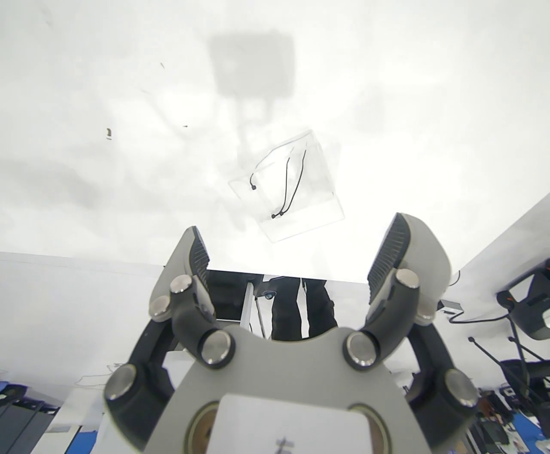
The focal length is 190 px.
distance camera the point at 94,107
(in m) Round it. Around 0.18 m.
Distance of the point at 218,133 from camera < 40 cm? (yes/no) Yes.
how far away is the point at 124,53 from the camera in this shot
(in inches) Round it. Around 6 in.
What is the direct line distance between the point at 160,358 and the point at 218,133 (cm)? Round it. Around 18 cm.
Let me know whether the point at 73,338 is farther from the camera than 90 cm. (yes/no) Yes.
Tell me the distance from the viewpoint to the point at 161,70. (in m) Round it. Around 0.16 m.
